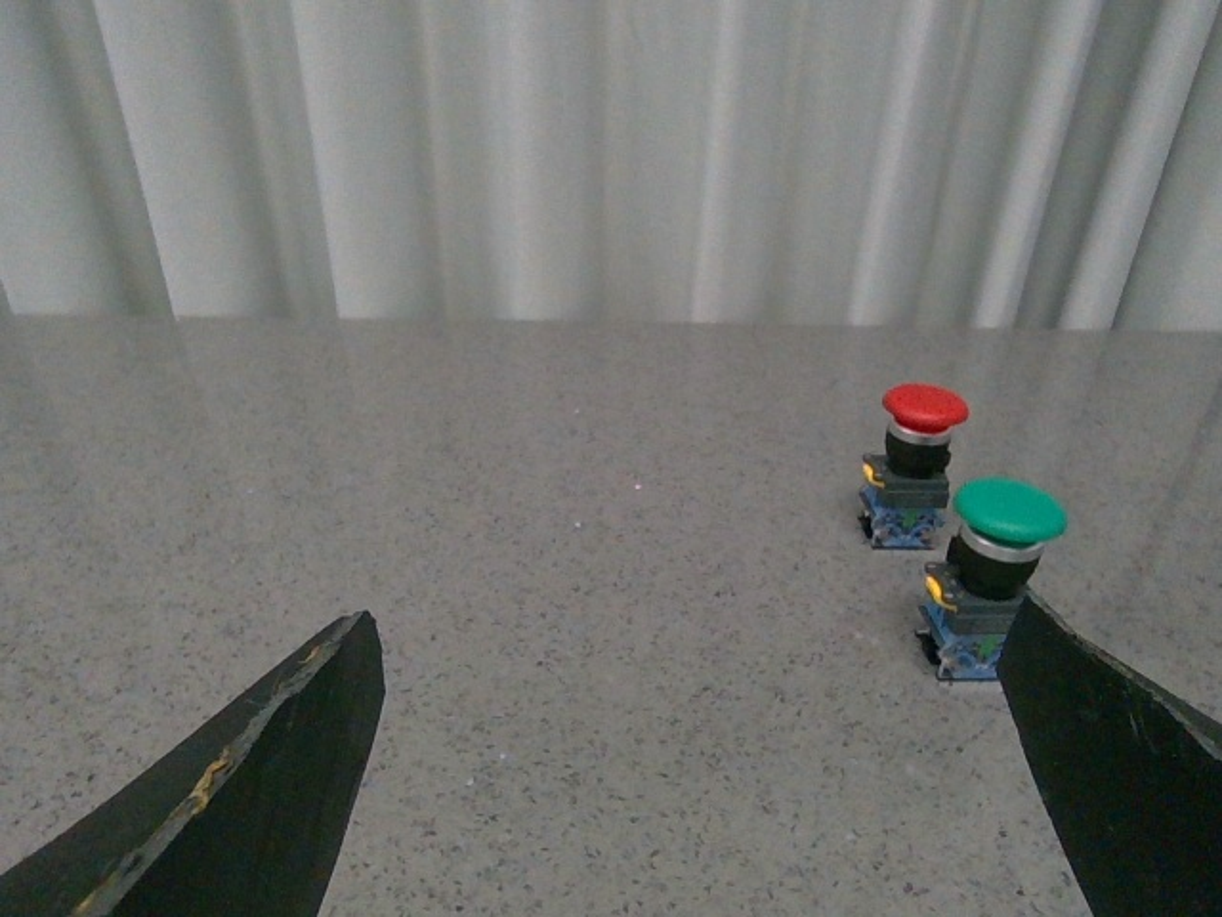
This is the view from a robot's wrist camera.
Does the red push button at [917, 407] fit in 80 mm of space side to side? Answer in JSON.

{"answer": true}

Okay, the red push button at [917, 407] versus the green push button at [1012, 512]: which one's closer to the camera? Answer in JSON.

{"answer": "green push button"}

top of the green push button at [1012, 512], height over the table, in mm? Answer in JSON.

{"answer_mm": 75}

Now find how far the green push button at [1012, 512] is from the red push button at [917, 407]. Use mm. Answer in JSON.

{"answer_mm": 89}

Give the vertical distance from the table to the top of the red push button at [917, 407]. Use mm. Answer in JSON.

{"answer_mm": 77}

